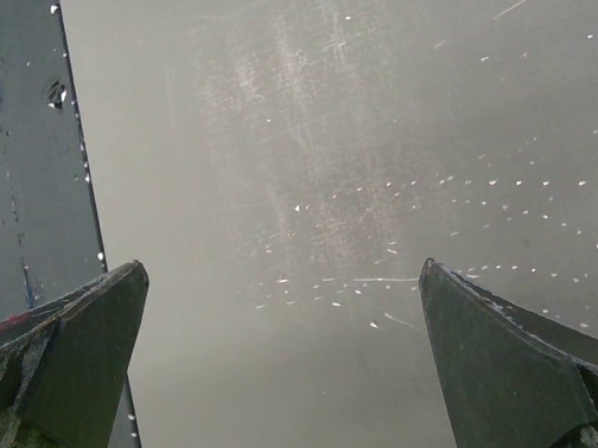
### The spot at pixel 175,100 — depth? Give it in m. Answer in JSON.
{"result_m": 0.292}

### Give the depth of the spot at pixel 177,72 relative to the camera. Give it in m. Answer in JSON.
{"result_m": 0.293}

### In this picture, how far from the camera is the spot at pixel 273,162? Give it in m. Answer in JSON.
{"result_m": 0.268}

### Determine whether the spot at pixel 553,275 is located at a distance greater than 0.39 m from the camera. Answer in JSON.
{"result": false}

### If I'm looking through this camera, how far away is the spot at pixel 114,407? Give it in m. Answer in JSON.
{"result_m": 0.124}

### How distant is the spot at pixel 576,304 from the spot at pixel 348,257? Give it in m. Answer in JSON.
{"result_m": 0.109}

